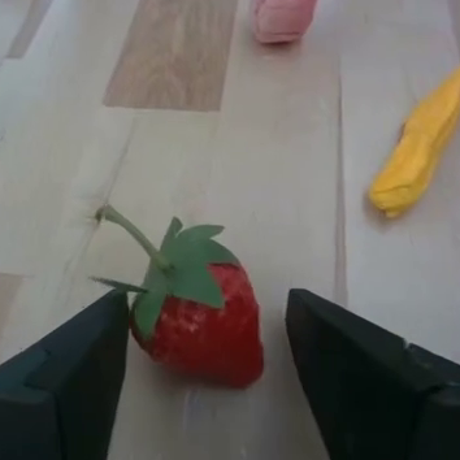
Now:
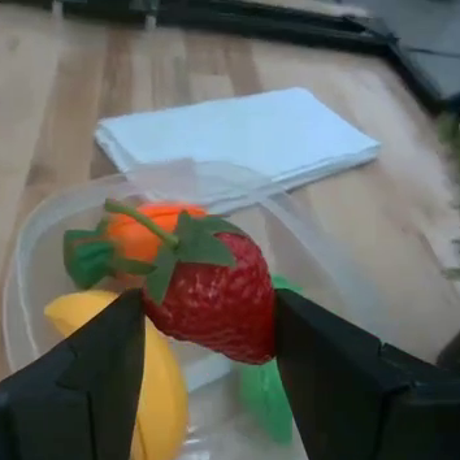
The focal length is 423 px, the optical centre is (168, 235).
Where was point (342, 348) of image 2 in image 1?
on the gripper
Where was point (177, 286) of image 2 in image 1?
moved
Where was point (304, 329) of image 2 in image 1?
on the gripper
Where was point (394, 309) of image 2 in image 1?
out of view
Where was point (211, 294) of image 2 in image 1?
moved
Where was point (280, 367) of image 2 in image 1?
on the gripper
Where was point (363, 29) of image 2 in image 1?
out of view
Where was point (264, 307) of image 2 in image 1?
on the gripper
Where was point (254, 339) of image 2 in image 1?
on the gripper
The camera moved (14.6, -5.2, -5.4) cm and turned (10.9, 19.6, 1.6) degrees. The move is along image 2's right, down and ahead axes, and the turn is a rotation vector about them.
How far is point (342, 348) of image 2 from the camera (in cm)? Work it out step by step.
In image 1: it moves with the camera, so can't triangulate
Depth ≈ 7.1 cm
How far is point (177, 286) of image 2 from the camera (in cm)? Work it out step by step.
In image 1: it moved, so can't triangulate
Depth ≈ 9.8 cm
